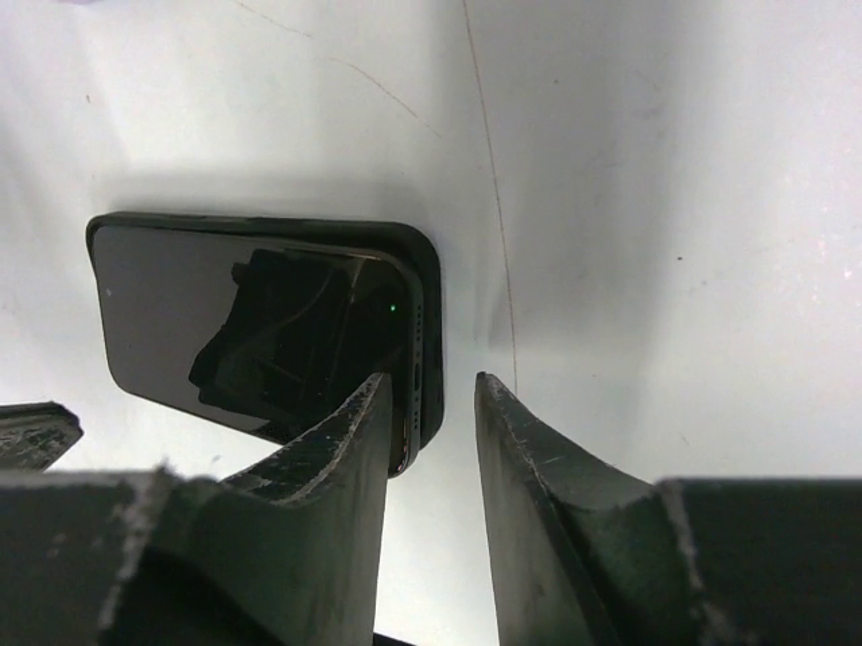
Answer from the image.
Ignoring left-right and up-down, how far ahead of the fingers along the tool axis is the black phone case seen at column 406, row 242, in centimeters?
3 cm

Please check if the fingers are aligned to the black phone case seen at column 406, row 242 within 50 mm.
yes

